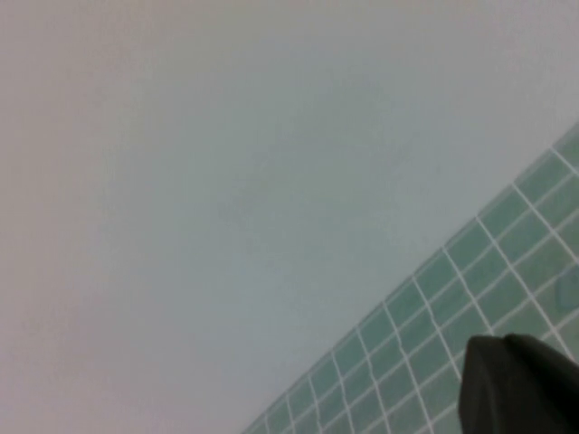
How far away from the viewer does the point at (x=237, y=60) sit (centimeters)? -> 45.0 centimeters
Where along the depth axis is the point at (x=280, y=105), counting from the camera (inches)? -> 19.0 inches
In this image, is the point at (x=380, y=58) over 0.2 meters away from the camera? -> yes
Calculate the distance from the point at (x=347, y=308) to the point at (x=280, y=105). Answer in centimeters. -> 26.7 centimeters
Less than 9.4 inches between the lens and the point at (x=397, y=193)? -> no
